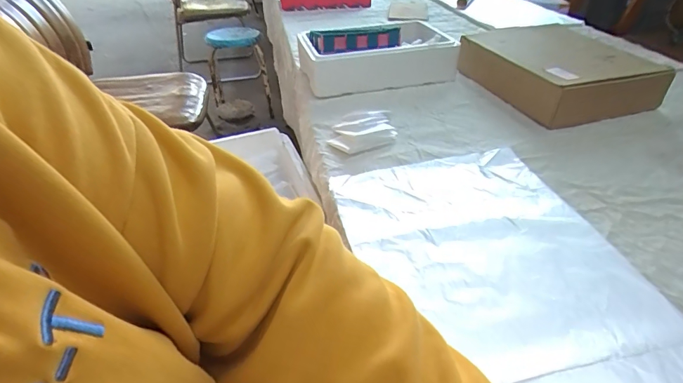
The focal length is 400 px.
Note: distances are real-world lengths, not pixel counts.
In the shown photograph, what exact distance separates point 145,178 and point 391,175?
17.44 inches

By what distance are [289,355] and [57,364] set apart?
117 mm

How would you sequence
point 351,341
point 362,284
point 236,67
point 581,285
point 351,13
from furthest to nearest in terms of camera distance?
point 236,67
point 351,13
point 581,285
point 362,284
point 351,341

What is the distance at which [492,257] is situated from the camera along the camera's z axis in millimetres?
467

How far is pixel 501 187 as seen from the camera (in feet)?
1.852

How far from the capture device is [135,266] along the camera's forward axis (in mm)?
182

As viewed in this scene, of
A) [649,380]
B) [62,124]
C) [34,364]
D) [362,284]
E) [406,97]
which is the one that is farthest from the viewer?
[406,97]

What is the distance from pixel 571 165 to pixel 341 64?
47.2 centimetres

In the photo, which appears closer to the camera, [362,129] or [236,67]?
[362,129]

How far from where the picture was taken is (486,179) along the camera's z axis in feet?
1.921

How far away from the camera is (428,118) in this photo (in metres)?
0.725

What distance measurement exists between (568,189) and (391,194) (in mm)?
253

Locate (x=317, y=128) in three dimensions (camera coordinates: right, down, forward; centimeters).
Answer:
(-4.4, -11.7, 73.5)

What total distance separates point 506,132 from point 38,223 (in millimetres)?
685

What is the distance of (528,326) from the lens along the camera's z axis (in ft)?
1.289

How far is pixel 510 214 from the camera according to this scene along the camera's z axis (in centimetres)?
51.5

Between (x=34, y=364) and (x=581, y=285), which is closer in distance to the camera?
(x=34, y=364)

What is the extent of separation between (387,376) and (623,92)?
71.3 cm

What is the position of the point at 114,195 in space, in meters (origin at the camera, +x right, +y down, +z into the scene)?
(-0.105, 0.002, 0.182)

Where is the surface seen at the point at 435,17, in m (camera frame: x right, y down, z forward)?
(0.315, -0.585, 1.329)

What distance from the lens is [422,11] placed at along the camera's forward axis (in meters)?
1.420

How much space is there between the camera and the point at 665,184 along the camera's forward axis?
0.562 m
